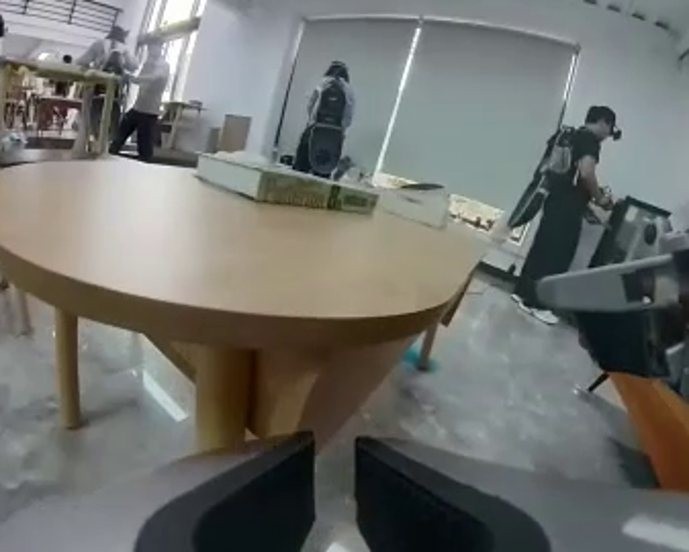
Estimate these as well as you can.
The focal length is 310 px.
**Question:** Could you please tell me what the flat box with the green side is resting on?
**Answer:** On the round-edged wooden table

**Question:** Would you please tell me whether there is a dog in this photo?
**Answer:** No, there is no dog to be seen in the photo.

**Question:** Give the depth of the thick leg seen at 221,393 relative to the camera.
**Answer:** approximately 0.17 m

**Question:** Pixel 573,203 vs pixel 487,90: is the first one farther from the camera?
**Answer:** no

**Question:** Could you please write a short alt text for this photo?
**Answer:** A gripper's view of a bright room with a light wooden table in front and several people standing in the background.

